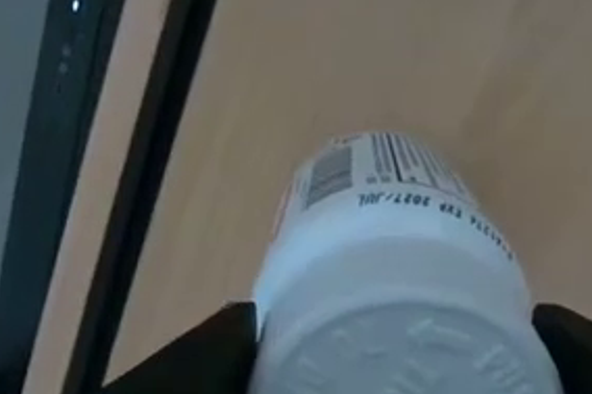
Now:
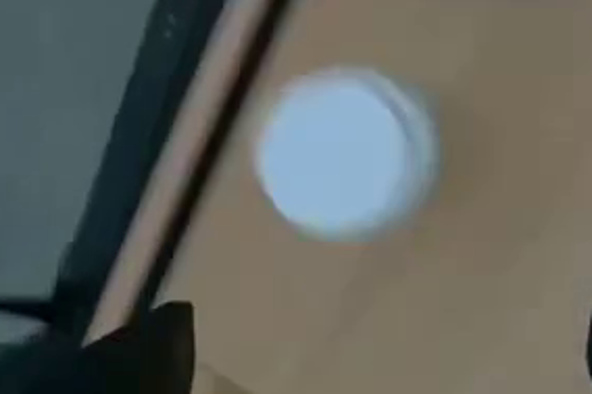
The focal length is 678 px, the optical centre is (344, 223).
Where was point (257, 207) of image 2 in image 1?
hidden
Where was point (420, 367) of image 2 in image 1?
out of view
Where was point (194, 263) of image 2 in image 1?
out of view
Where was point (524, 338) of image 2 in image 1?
out of view
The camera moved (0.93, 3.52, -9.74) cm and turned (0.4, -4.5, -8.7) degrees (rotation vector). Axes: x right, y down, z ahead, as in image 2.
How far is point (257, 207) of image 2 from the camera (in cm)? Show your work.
Match in image 1: hidden, so can't triangulate
Depth by eye ≈ 29.6 cm
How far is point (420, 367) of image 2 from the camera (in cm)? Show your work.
Match in image 1: out of view, so can't triangulate
Depth by eye ≈ 28.8 cm
